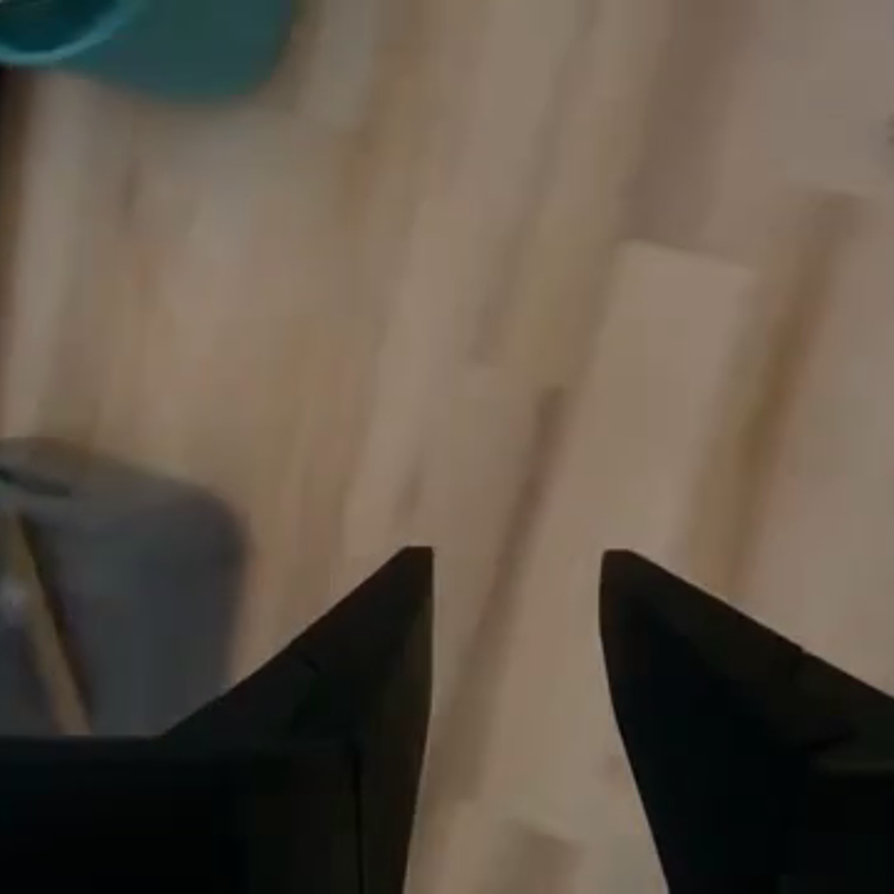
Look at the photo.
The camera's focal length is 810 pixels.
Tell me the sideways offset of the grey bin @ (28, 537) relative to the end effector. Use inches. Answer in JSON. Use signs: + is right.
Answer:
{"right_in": -7.4}
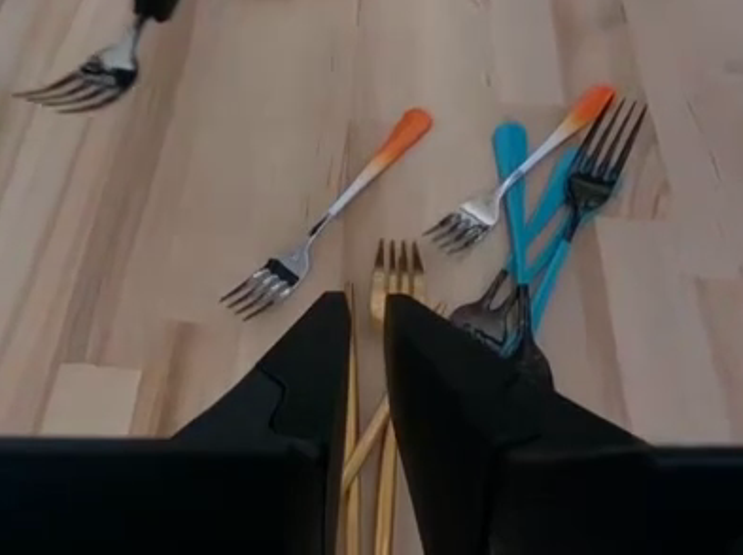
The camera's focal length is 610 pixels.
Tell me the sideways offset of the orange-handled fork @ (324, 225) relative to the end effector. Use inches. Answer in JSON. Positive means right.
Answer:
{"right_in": -0.3}
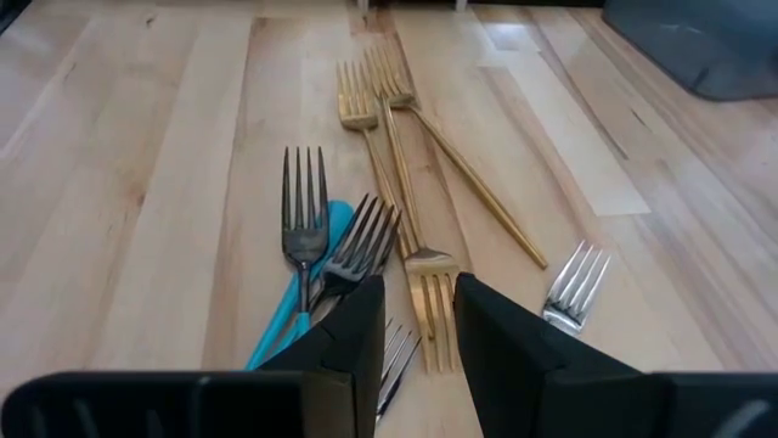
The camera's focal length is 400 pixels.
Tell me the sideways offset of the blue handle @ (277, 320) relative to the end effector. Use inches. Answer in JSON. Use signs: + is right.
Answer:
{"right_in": -2.4}
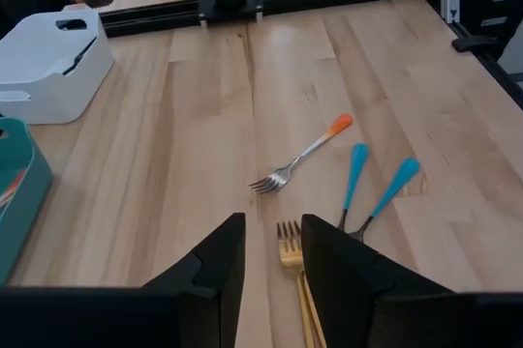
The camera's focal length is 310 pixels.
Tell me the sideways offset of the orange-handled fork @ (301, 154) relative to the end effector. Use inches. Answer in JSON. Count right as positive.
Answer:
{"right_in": 2.0}
